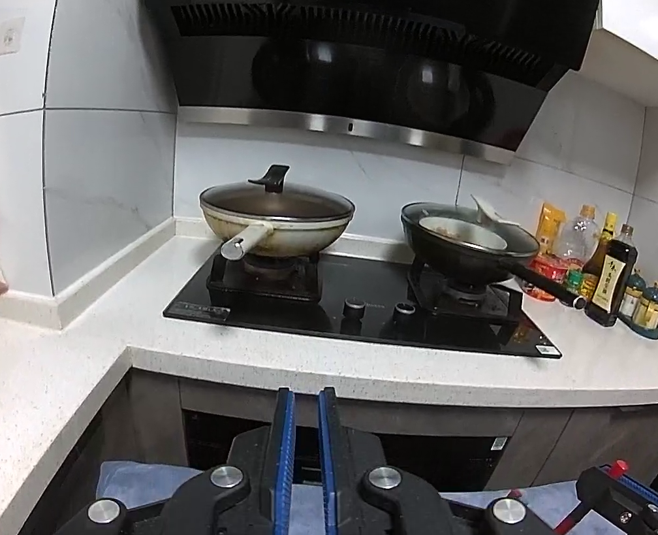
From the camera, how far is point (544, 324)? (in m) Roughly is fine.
0.84
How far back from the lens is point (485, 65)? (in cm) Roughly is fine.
78
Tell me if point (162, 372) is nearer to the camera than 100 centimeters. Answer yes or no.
Yes.
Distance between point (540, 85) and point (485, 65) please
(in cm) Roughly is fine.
14
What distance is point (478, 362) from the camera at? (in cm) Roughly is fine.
64
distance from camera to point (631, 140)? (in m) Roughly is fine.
1.00
